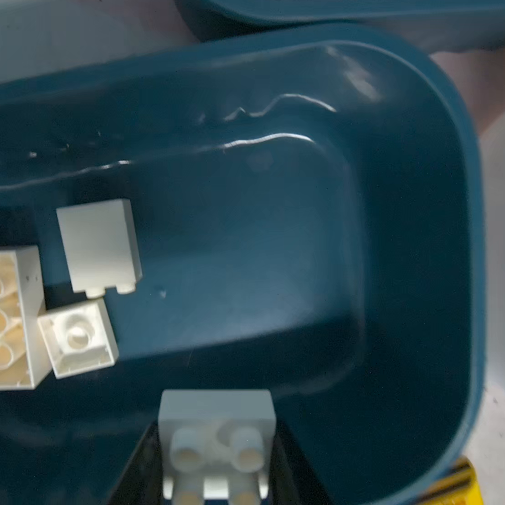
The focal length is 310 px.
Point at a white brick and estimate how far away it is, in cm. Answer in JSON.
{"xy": [217, 417], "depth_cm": 8.2}
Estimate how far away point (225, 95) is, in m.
0.121
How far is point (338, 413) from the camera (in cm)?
15.8
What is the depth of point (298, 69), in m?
0.109
